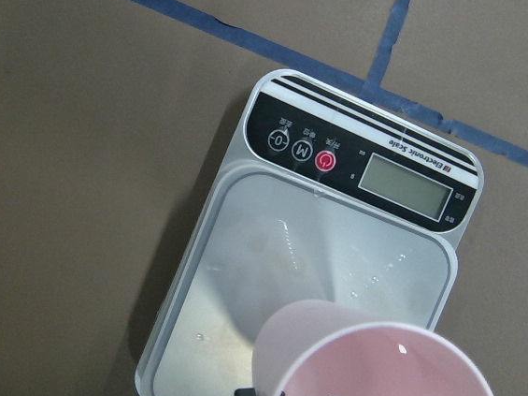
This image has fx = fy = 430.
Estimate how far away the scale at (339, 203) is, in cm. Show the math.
True size ~ 14.7 cm
Edges: (196, 227), (434, 327)
Size in pixels = sqrt((434 - 196)**2 + (327 - 227)**2) = 258 px
Depth = focal length * true size / size in pixels = 430 * 14.7 / 258 = 24.5 cm
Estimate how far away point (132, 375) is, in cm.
26.2
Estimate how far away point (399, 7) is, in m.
0.258
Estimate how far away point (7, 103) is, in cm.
24.3
